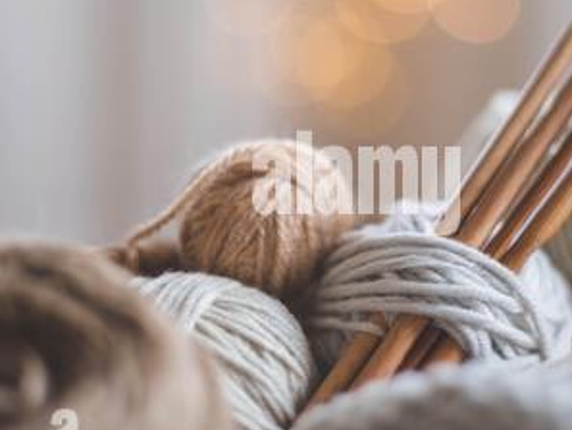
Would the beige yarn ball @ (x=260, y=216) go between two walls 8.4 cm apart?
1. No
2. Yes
2. Yes
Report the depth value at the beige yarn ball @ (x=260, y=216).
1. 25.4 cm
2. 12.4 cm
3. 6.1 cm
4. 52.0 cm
4. 52.0 cm
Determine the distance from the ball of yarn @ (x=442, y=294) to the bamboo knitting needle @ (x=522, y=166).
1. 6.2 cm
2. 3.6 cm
1. 6.2 cm
